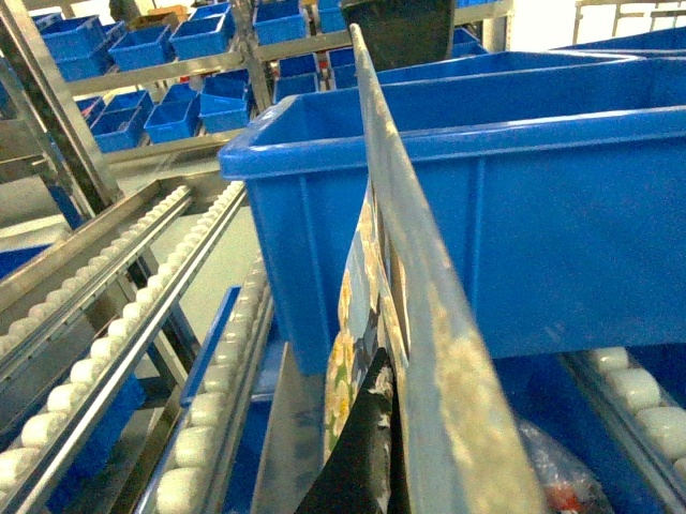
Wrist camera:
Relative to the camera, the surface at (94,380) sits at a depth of 17.0 inches.
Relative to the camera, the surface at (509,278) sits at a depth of 11.1 inches.
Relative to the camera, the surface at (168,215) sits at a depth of 36.9 inches.
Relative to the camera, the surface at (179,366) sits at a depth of 41.8 inches.
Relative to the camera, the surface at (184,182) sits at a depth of 41.9 inches.
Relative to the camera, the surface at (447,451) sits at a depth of 2.6 inches.
